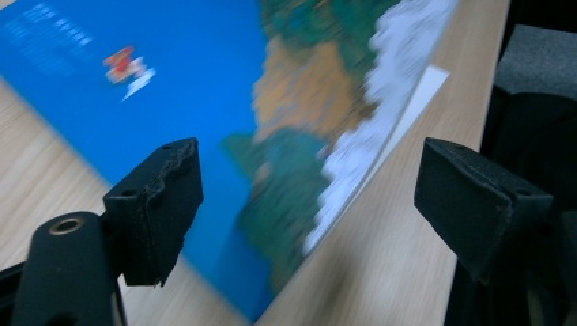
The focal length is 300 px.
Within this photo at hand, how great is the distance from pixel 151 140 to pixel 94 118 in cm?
3.5

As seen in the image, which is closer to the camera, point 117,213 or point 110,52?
point 117,213

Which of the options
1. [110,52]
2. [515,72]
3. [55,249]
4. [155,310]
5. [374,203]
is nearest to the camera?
[55,249]

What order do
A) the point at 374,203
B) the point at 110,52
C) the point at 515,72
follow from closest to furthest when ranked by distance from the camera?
the point at 374,203 < the point at 110,52 < the point at 515,72

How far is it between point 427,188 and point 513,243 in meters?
0.030

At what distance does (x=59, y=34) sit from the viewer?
182 mm

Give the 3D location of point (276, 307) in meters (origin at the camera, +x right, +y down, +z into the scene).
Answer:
(-0.005, 0.064, 0.130)

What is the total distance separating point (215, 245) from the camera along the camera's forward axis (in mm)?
133

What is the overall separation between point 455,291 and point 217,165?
0.516 feet

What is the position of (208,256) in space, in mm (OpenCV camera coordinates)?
(-36, 42, 132)

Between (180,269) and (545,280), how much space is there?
0.434 feet

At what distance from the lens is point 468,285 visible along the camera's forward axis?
0.175 metres

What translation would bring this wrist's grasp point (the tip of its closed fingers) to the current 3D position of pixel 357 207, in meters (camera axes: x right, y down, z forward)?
(0.031, 0.028, 0.046)

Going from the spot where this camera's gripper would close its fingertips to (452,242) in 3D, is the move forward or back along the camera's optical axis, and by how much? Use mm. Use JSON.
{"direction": "back", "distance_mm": 22}

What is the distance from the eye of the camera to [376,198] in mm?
156

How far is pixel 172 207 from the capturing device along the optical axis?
83mm

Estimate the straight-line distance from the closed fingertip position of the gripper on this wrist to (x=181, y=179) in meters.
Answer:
0.043

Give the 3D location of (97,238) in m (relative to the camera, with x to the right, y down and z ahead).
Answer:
(-0.040, 0.016, 0.062)

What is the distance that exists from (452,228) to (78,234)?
9.6cm

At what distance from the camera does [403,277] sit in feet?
0.448

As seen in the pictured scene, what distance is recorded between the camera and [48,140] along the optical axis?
17.3cm

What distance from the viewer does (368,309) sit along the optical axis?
0.427 feet

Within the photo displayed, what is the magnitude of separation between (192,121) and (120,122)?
0.128ft

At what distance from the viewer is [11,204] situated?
0.153 metres

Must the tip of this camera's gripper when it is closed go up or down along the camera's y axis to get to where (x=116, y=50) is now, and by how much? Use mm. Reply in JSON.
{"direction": "up", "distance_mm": 63}

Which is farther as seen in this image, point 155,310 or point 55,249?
point 155,310

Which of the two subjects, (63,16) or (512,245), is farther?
(63,16)
